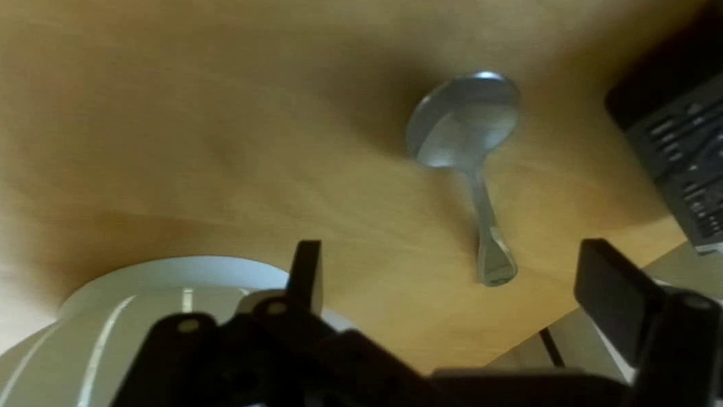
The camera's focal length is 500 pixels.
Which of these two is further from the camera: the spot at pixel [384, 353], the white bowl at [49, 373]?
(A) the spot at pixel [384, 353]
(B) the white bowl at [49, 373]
(B) the white bowl at [49, 373]

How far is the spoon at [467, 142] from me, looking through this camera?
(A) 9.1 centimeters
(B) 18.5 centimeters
(B) 18.5 centimeters

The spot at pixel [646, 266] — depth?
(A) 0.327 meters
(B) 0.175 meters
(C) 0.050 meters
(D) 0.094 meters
(A) 0.327 meters

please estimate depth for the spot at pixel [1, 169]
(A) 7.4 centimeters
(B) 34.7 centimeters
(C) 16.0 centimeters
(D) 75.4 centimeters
(C) 16.0 centimeters

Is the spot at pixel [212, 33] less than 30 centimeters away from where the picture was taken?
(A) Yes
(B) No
(A) Yes

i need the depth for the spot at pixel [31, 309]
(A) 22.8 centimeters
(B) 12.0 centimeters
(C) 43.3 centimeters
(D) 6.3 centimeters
(A) 22.8 centimeters

